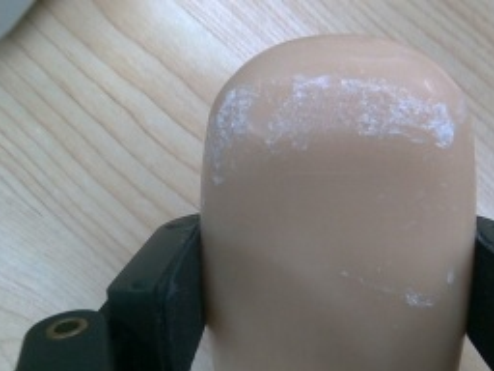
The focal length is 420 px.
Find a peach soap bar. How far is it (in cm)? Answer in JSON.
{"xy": [338, 167], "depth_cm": 7.3}
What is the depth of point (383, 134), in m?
0.072
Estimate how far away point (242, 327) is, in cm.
8.3
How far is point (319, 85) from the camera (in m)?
0.072
